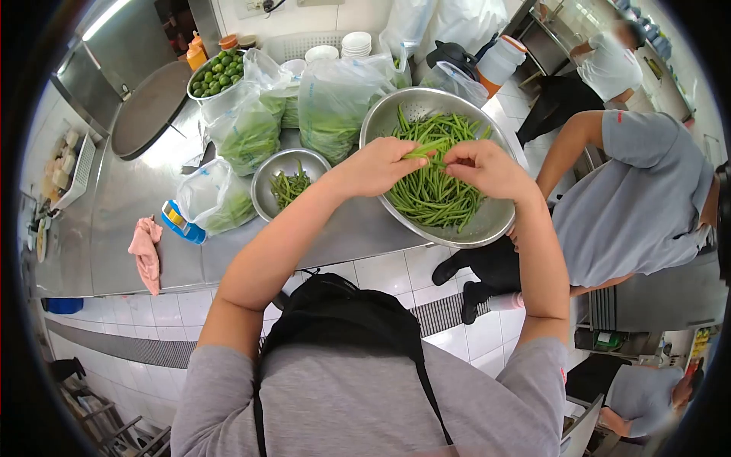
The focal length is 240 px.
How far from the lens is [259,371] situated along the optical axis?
0.630 feet

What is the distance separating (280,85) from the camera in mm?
344

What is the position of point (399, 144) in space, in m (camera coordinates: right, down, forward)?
(0.024, -0.090, 0.249)

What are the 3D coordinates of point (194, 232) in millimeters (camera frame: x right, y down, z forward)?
(-357, 13, 355)

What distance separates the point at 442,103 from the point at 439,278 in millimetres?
1145

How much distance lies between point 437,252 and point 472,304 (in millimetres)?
414

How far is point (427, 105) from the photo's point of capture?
1.499 feet

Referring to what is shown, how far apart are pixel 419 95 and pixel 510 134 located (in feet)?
1.327

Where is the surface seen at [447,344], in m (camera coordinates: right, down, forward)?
(0.463, 0.782, 1.350)

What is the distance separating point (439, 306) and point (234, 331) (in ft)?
4.698

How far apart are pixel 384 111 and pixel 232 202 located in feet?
1.055

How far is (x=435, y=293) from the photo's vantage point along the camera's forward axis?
1.372m

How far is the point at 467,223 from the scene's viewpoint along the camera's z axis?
449mm

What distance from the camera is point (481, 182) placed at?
0.812 feet

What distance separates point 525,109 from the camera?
2.074m

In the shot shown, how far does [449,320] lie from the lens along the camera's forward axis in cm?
146.1

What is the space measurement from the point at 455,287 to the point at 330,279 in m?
1.144

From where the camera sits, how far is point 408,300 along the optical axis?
53.59 inches
